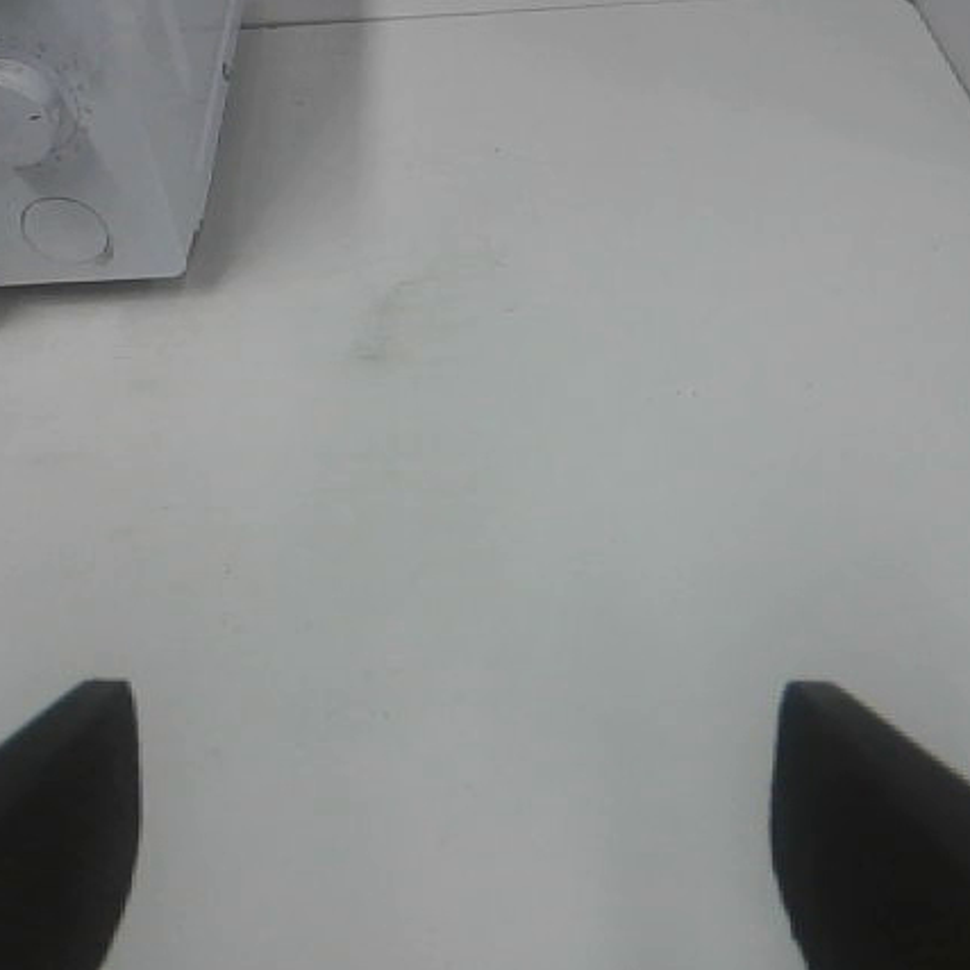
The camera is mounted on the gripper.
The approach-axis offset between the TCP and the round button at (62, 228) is 0.40m.
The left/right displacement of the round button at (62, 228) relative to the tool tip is 0.16m to the left.
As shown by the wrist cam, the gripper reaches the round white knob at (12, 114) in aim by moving up.
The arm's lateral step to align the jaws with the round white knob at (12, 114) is 0.16m to the left.
